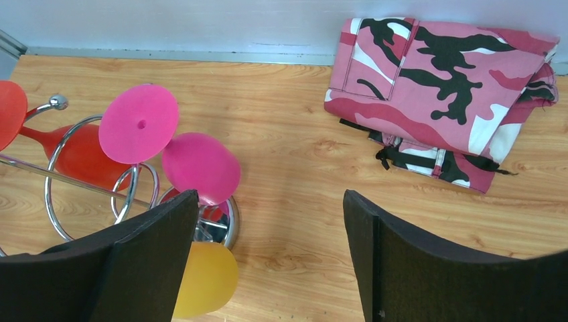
[request] Estimate the camera's range to the pink camouflage cloth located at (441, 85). Report lengths in cm. Reply in plain English.
[reply] The distance from the camera to the pink camouflage cloth is 37.7 centimetres.
[request] In this wrist-cam shot, is the pink camouflage cloth right of the fingers? (Y/N)
[reply] Y
